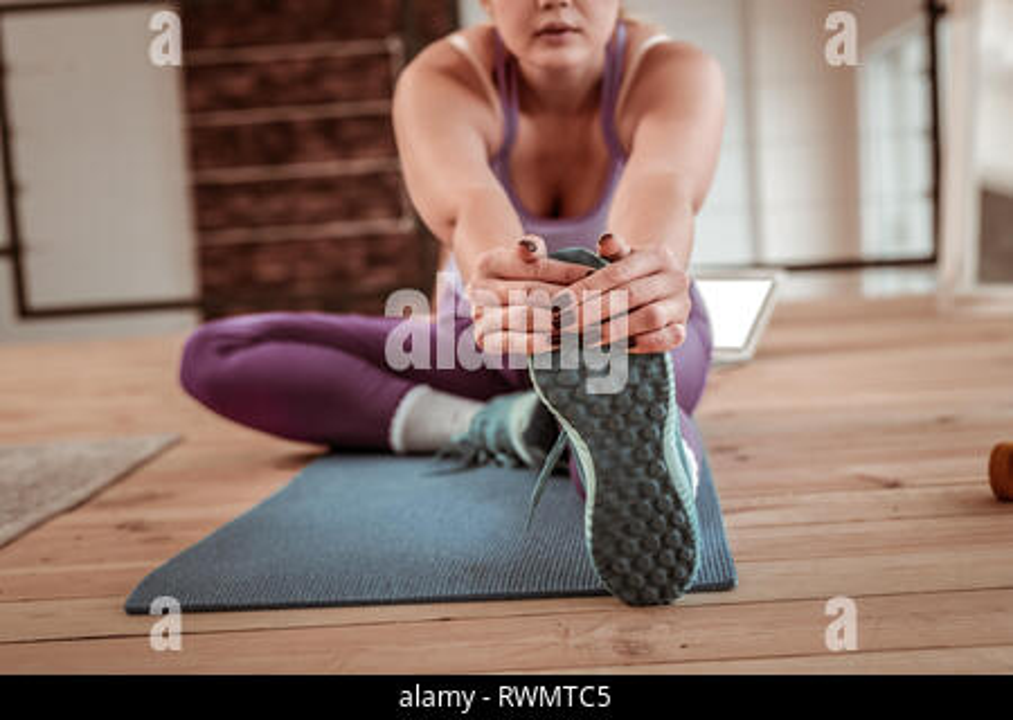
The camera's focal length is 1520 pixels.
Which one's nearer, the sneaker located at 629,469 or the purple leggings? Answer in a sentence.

Measured from the camera, the closer of the sneaker located at 629,469 and the purple leggings is the sneaker.

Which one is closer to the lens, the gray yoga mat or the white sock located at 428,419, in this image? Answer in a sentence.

Of the gray yoga mat and the white sock located at 428,419, the one in front from the camera's view is the gray yoga mat.

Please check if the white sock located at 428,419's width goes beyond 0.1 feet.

yes

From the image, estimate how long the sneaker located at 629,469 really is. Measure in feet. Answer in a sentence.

Measured along its longest side, the sneaker located at 629,469 is about 0.9 feet.

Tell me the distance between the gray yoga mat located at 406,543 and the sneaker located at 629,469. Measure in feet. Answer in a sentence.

The estimated distance from the sneaker located at 629,469 to the gray yoga mat located at 406,543 is 0.9 feet.

